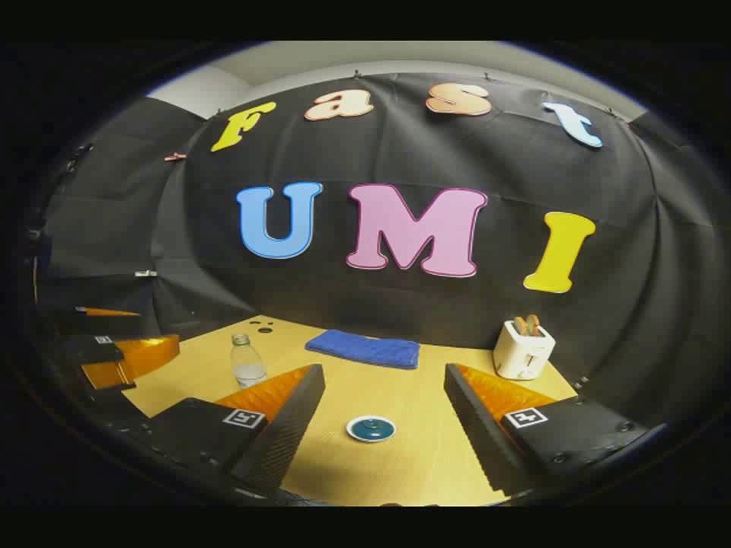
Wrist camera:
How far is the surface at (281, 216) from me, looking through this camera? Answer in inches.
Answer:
26.6 inches
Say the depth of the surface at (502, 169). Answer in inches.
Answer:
18.9 inches
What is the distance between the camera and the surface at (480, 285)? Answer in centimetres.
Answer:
58.3 centimetres
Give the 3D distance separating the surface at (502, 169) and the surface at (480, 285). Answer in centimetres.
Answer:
39.0 centimetres
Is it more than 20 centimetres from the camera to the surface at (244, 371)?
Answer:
yes
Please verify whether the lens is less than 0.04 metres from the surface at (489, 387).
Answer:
no
